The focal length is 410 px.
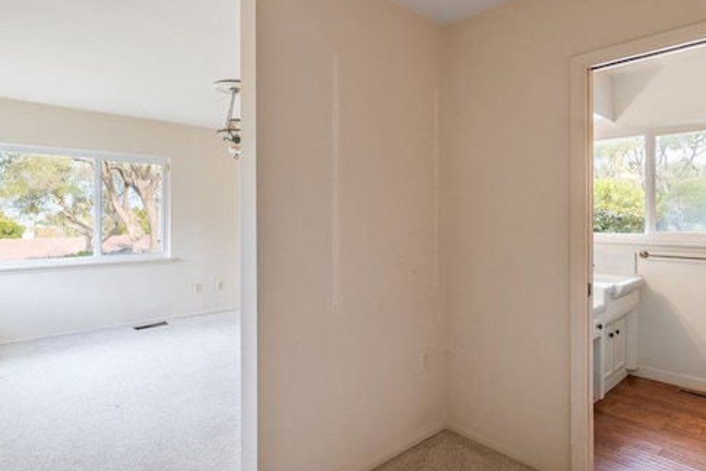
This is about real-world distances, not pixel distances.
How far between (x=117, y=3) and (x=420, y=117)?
185 centimetres

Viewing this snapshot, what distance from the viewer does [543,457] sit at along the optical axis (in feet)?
7.54

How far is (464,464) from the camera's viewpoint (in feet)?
7.64

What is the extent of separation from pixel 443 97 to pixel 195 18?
5.28ft

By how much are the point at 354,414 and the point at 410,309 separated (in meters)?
0.67

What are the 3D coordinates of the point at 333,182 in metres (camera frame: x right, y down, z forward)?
(-0.10, -0.27, 2.05)

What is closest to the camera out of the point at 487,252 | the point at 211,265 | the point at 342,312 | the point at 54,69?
the point at 342,312

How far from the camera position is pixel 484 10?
2455 millimetres

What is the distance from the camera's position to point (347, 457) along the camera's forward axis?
214 centimetres

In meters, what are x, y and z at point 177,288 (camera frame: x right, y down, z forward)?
(-2.33, 0.70, 5.33)

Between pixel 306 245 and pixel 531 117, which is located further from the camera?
pixel 531 117

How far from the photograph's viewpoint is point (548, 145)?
2.24 meters

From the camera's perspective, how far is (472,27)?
2.53 metres

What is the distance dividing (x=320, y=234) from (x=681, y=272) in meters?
3.12

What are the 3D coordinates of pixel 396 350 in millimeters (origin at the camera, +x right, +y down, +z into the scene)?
(241, 652, 2401)

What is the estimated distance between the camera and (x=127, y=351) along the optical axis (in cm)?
397

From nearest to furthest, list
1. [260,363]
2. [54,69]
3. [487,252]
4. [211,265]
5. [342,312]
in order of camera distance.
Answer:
[260,363]
[342,312]
[487,252]
[54,69]
[211,265]

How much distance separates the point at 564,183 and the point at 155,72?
316 cm

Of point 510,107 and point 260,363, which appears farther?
point 510,107

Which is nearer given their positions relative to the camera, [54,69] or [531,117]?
[531,117]

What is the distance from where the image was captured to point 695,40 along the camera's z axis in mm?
1846

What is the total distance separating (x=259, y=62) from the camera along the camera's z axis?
1737 millimetres

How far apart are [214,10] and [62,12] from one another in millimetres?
891
